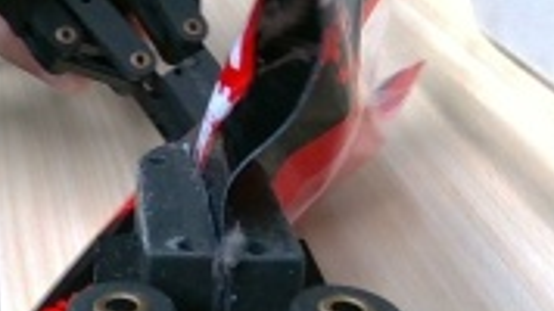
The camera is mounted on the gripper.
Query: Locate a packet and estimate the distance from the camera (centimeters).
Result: (315, 35), 9.2cm
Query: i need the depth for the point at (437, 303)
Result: approx. 19.2cm
